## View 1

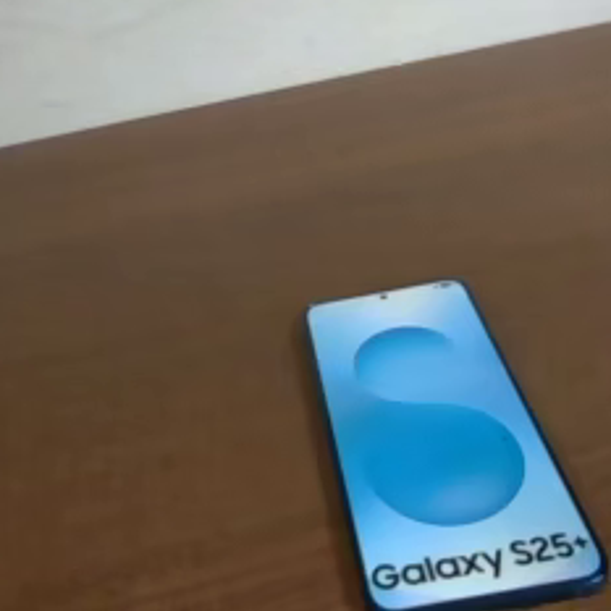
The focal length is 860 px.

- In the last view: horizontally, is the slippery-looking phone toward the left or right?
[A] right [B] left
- [A] right
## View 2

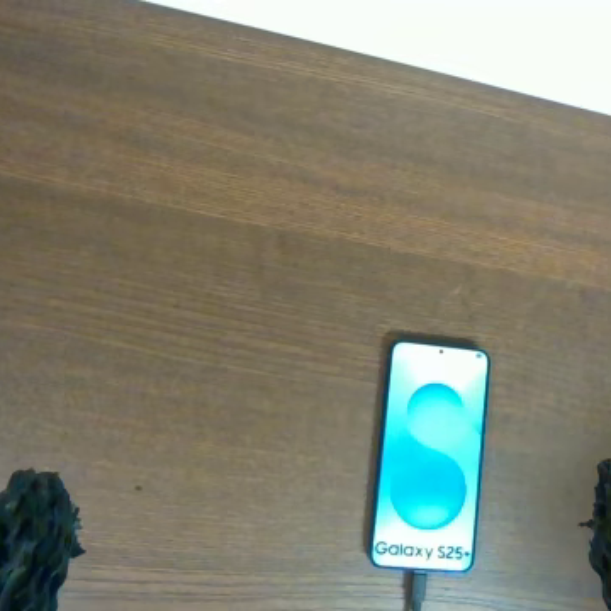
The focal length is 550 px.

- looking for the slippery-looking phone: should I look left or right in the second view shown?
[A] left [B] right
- [B] right
